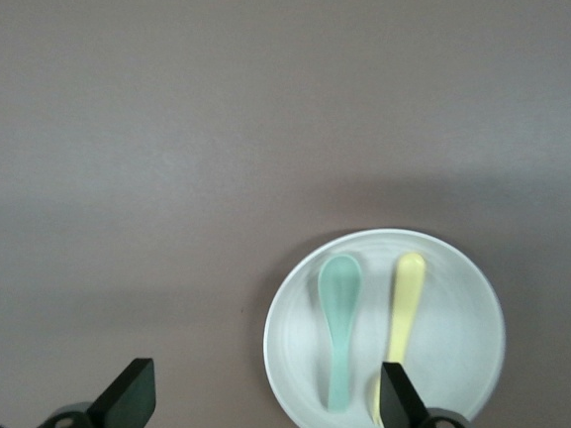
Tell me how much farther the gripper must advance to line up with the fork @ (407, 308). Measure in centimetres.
Looks like 16.2 cm.
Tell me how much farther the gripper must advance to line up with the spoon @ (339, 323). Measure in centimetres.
Looks like 16.3 cm.
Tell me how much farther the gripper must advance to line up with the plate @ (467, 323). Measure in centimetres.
Looks like 16.5 cm.
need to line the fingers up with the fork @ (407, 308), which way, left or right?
right
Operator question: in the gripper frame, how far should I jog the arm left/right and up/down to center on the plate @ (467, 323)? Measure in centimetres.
To line the gripper up with the plate @ (467, 323) in its own frame, it should move 16.2 cm right and 2.6 cm down.
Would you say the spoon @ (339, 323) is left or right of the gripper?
My answer: right.
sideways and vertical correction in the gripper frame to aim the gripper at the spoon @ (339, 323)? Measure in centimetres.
The gripper should go 5.1 cm right and 2.5 cm down.
